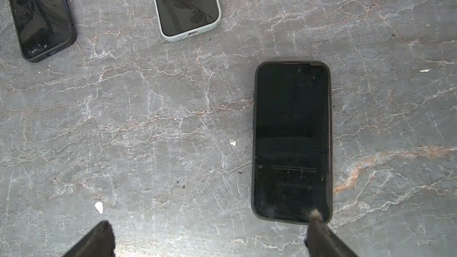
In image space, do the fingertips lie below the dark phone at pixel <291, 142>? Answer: Yes.
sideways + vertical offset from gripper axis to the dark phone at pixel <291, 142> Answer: Right: 8.5 cm, down: 3.7 cm.
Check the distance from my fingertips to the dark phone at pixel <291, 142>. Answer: ~14.9 cm.
